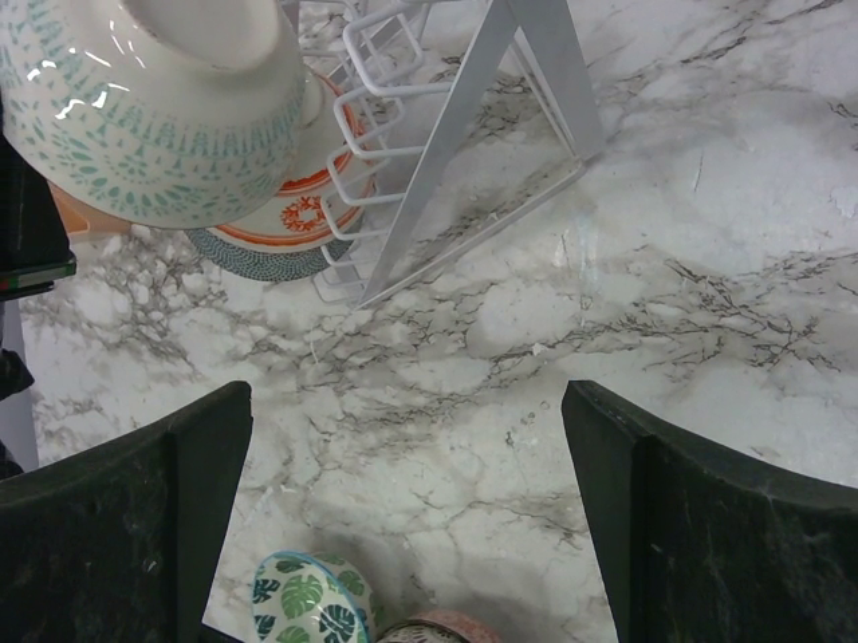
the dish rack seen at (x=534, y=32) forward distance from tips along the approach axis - 0.082 metres
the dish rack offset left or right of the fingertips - 0.038 metres right
